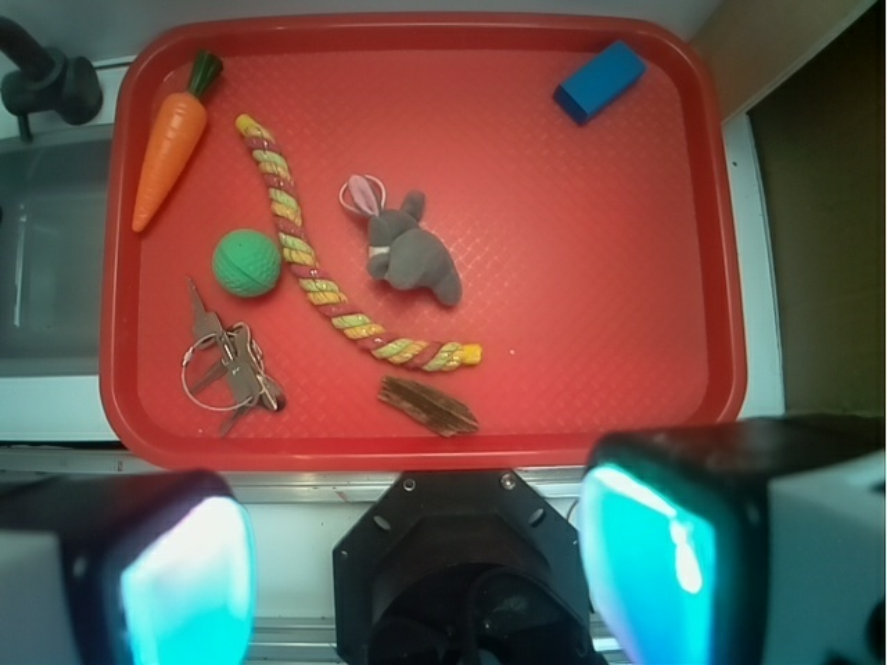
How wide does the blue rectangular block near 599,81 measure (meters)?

Roughly 0.03 meters.

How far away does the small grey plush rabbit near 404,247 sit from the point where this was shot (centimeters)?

That's 26 centimeters.

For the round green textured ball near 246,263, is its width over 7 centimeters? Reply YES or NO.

NO

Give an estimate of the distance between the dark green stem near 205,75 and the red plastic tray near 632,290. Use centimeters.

That's roughly 32 centimeters.

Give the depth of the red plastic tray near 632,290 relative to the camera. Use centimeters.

That's 30 centimeters.

